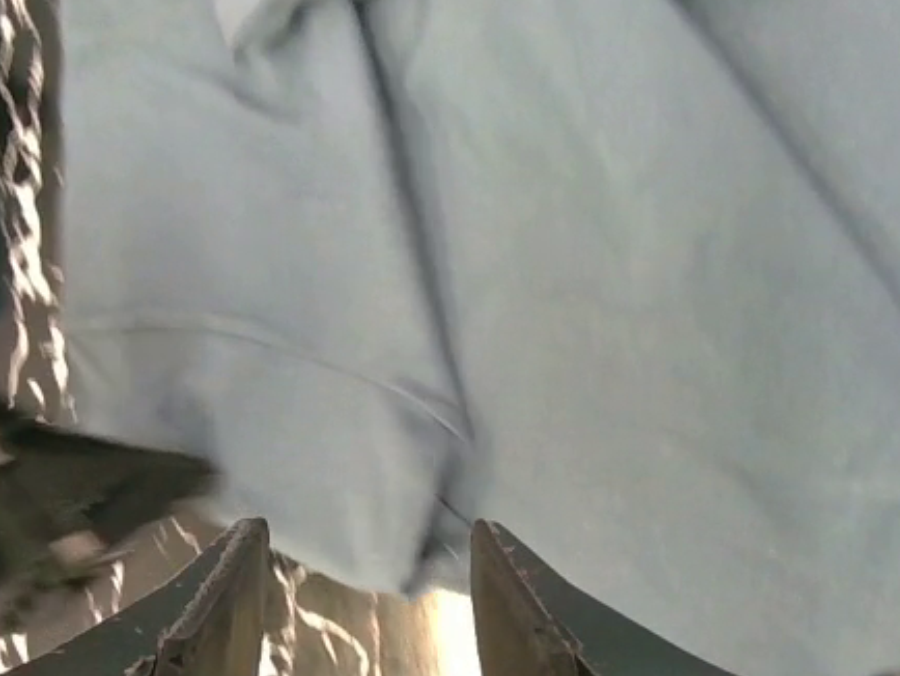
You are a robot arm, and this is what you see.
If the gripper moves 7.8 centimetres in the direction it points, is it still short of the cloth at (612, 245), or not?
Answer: Yes.
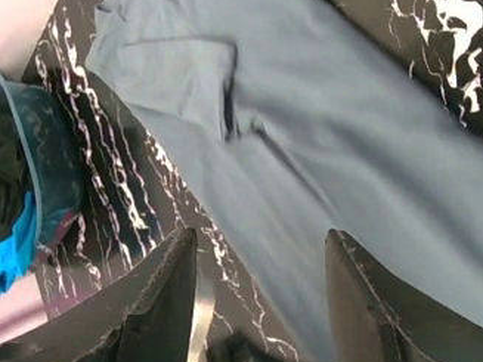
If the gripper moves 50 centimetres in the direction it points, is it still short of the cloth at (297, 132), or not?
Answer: No.
